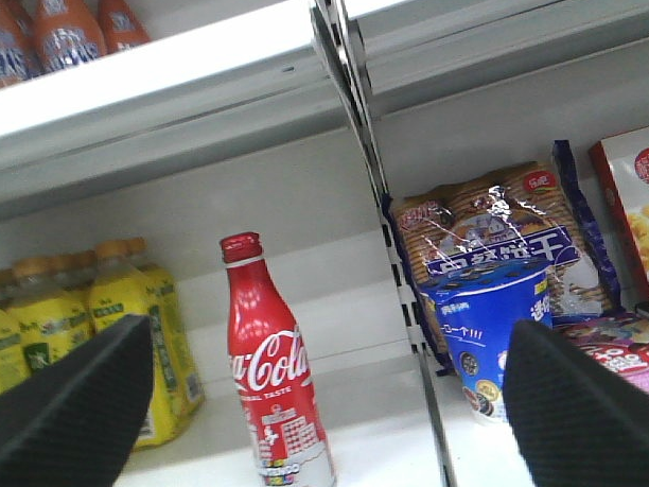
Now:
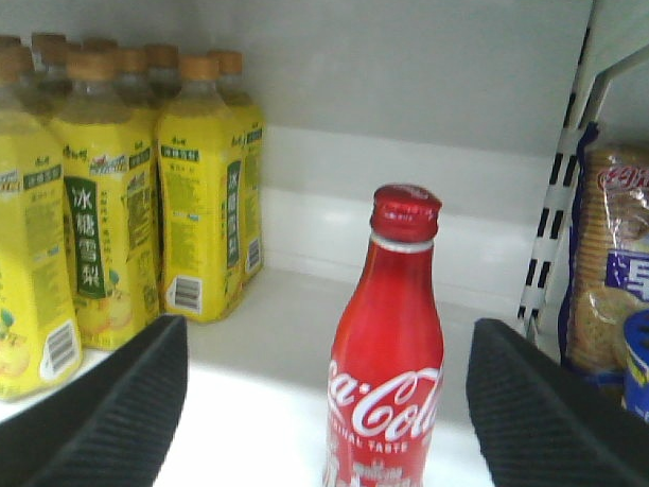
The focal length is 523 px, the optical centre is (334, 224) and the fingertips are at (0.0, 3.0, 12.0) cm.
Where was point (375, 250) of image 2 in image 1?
[230, 273]
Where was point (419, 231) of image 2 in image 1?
[249, 249]
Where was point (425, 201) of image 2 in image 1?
[246, 233]
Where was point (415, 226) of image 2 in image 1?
[245, 247]
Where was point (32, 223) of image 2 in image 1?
[3, 376]
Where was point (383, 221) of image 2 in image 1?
[227, 253]
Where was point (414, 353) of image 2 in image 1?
[271, 323]
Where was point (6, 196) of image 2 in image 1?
out of view
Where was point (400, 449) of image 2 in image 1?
[286, 391]
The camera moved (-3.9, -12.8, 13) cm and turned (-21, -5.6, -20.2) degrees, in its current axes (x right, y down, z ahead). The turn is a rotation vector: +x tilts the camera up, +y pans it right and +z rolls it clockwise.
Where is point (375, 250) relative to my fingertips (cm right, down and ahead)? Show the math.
In image 1: (230, 273)
Lens distortion: small
Without the rotation = (230, 273) rotated by (21, 5.6, 20.2) degrees = (302, 50)
Parallax in y = 50 − 250 = -200 px
Pixels from centre = 50 − 224 = -174 px
Depth = (focal length × move down − pixels from centre × move ahead) ÷ parallax = (523 × (-12.8) − (-174) × 13) ÷ (-200) = (-6694.4 − (-2262)) ÷ (-200) = -4432.4 ÷ (-200) = 22.2 cm
Right of the camera = (x − centre x) × depth ÷ focal length = (375 − 334) × 22.2 ÷ 523 = 1.7 cm
Down from the camera = (y − centre y) × depth ÷ focal length = (250 − 224) × 22.2 ÷ 523 = 1.1 cm
Offset = (right, down, depth) − fingertips = (1.7, 1.1, 22.2) − (0.0, 3.0, 12.0) = (1.7, -1.9, 10.2) cm
Between the fingers? no
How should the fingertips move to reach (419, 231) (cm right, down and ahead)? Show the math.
In image 1: (249, 249)
Lens distortion: small
Without the rotation = (249, 249) rotated by (21, 5.6, 20.2) degrees = (328, 32)
Parallax in y = 32 − 231 = -199 px
Pixels from centre = 32 − 224 = -192 px
Depth = (focal length × move down − pixels from centre × move ahead) ÷ parallax = (523 × (-12.8) − (-192) × 13) ÷ (-199) = (-6694.4 − (-2496)) ÷ (-199) = -4198.4 ÷ (-199) = 21.1 cm
Right of the camera = (x − centre x) × depth ÷ focal length = (419 − 334) × 21.1 ÷ 523 = 3.4 cm
Down from the camera = (y − centre y) × depth ÷ focal length = (231 − 224) × 21.1 ÷ 523 = 0.3 cm
Offset = (right, down, depth) − fingertips = (3.4, 0.3, 21.1) − (0.0, 3.0, 12.0) = (3.4, -2.7, 9.1) cm
Between the fingers? no
